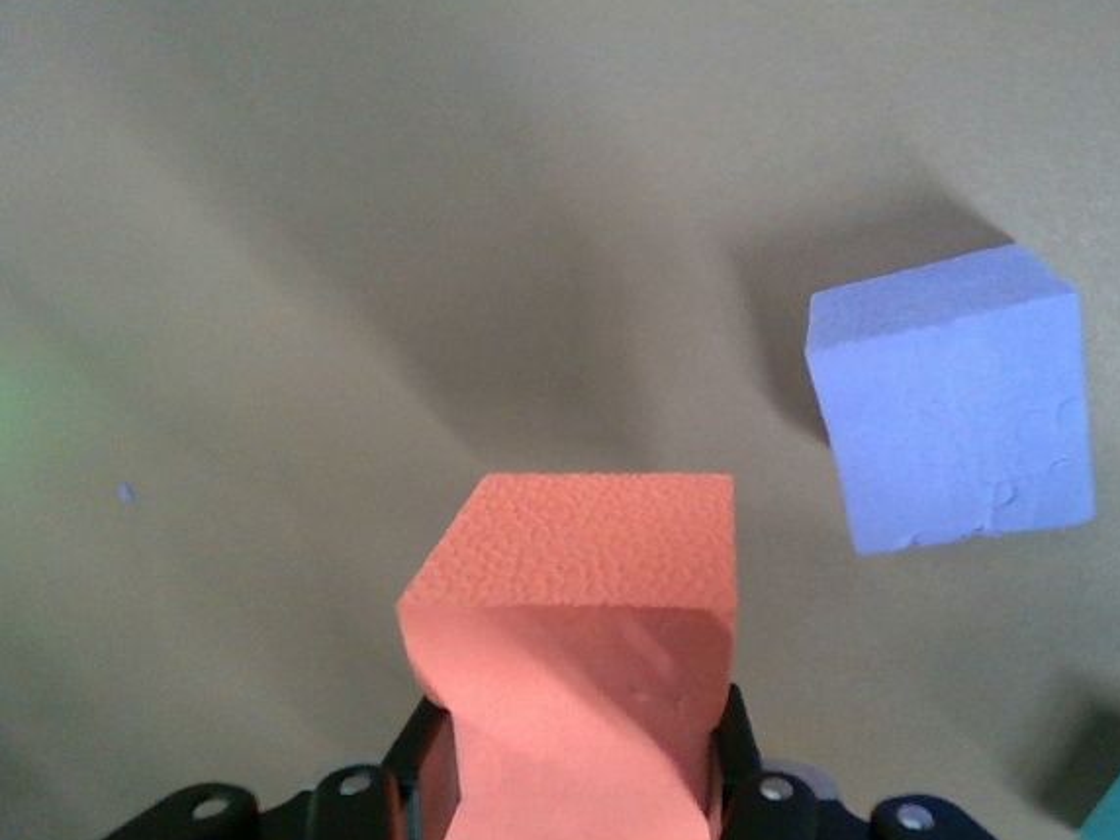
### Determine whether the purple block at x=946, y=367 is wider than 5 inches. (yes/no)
no

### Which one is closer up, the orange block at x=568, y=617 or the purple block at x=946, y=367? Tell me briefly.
The orange block is nearer the lens.

